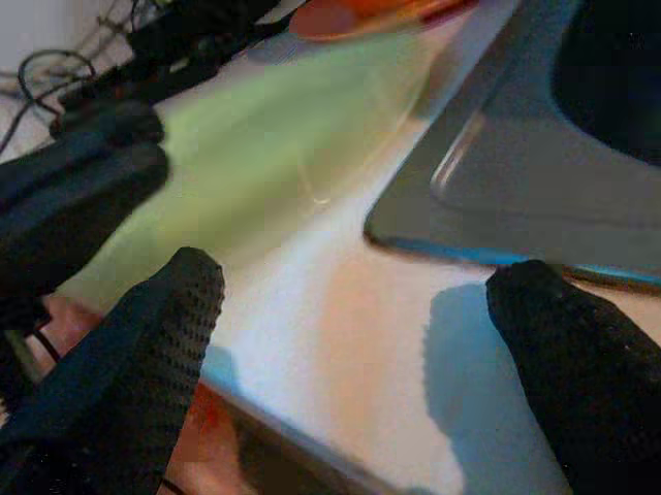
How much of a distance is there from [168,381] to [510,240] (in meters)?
0.100

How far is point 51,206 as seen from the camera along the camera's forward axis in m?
0.105

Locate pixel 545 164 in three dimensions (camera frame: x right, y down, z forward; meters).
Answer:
(0.075, -0.026, 0.141)

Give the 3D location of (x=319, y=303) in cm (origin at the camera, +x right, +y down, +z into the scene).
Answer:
(-0.3, 2.2, 14.3)

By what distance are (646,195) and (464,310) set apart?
61 millimetres

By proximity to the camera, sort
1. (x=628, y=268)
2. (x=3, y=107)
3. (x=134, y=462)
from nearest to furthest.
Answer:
(x=134, y=462)
(x=628, y=268)
(x=3, y=107)

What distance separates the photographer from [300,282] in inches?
6.08

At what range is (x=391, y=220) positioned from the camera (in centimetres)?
15.0

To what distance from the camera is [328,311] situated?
139 millimetres

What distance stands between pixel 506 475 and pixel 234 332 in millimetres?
99

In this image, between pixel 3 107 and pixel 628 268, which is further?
pixel 3 107

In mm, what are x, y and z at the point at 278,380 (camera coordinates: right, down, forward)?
(-16, 44, 129)

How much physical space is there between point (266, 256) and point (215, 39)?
1.351ft

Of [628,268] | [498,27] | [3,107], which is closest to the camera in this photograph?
[628,268]

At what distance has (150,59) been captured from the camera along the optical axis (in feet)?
1.536

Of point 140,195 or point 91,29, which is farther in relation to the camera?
point 91,29

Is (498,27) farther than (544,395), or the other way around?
(498,27)

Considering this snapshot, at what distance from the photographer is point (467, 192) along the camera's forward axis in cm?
14.6

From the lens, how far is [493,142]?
0.161 meters

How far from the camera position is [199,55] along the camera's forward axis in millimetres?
460

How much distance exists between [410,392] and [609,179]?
89mm

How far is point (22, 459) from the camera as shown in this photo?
0.155 ft
